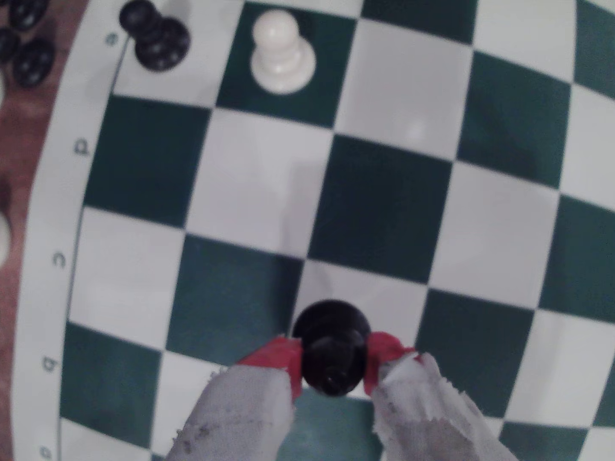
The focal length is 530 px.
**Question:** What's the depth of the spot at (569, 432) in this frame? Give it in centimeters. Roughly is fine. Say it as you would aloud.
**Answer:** Fifteen centimetres.

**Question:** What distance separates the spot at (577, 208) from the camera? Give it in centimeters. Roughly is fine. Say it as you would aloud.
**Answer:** Fifteen centimetres.

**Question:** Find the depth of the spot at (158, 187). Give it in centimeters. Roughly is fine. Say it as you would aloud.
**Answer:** Sixteen centimetres.

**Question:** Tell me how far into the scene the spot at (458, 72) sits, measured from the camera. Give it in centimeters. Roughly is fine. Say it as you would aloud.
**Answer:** Fifteen centimetres.

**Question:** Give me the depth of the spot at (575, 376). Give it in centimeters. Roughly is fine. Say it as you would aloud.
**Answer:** Fifteen centimetres.

